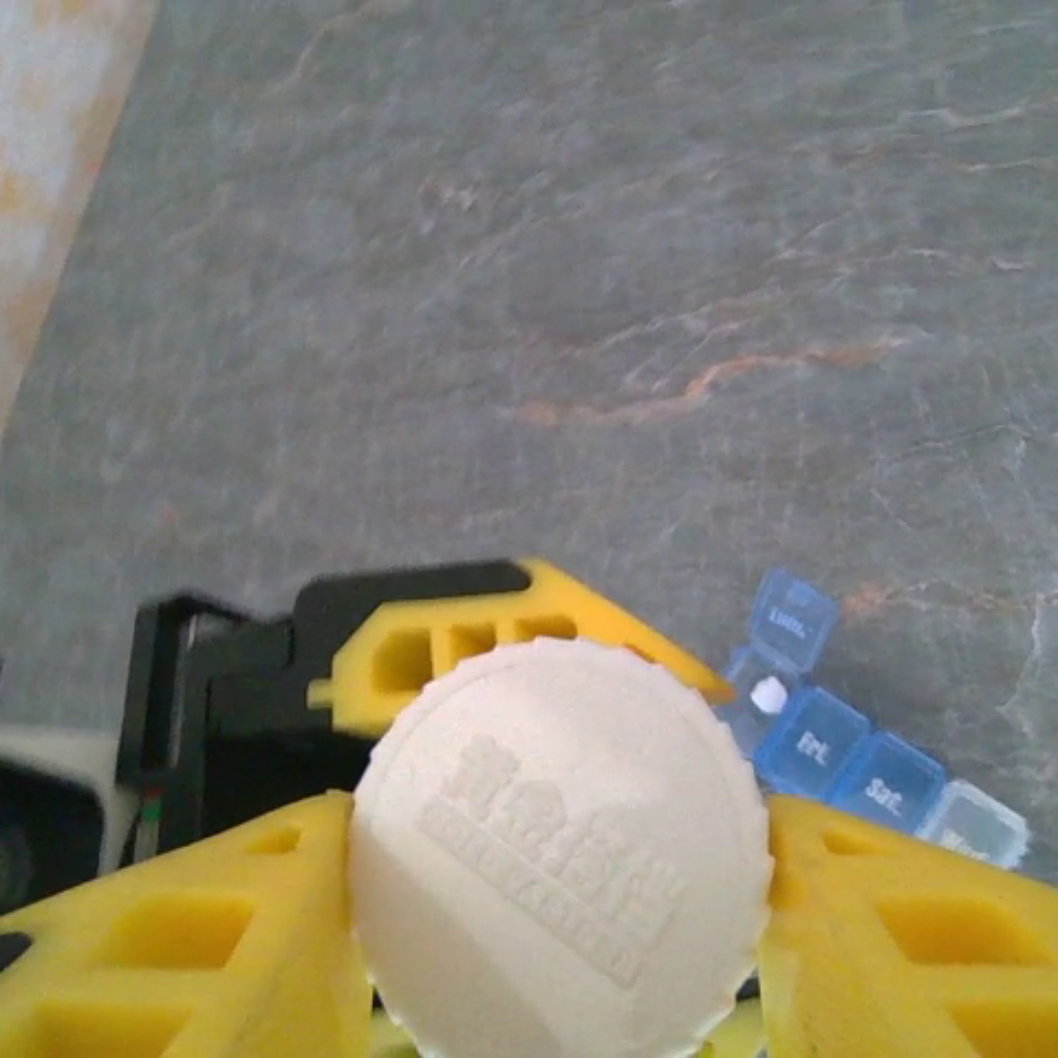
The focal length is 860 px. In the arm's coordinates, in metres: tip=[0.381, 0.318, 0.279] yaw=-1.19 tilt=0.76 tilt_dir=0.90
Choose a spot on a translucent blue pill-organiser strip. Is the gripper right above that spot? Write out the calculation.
Translucent blue pill-organiser strip: at (856, 761)
Spot straight below the gripper: (569, 845)
Error right in the image ~ -0.001 m
Error up in the image ~ -0.009 m, ignoring height (the point only appears above the landing spot because of the viewpoint)
Image right, in the arm's axes = (cos(yaw), sin(yaw)) = (cos(-1.19), sin(-1.19)) = (0.372, -0.928)
Image up, in the arm's axes = (-sin(yaw), cos(yaw)) = (0.928, 0.372)
Move = error right * image right + error up * image up = -0.001 * (0.372, -0.928) + (-0.009) * (0.928, 0.372) = (-0.009, -0.002) m
New position = tip + move = (0.381, 0.318) + (-0.009, -0.002) = (0.372, 0.316) m
Distance to move = sqrt((-0.009)**2 + (-0.002)**2) = 0.009 m
Lined up (within 0.02 m)? 0.009 < 0.02, so yes
